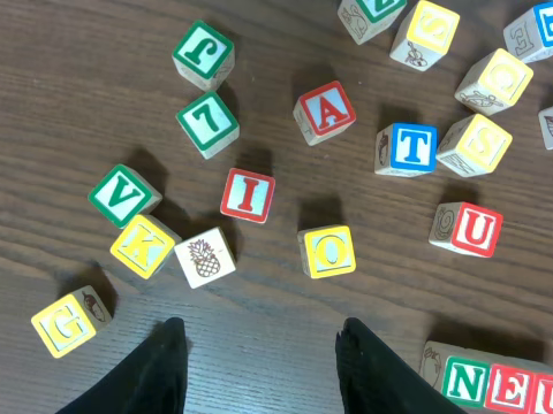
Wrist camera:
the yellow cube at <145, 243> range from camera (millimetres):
232
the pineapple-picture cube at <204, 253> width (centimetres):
3.1
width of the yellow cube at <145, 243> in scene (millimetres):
31
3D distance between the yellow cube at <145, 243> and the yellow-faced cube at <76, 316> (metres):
0.062
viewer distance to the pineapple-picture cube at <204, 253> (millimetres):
234
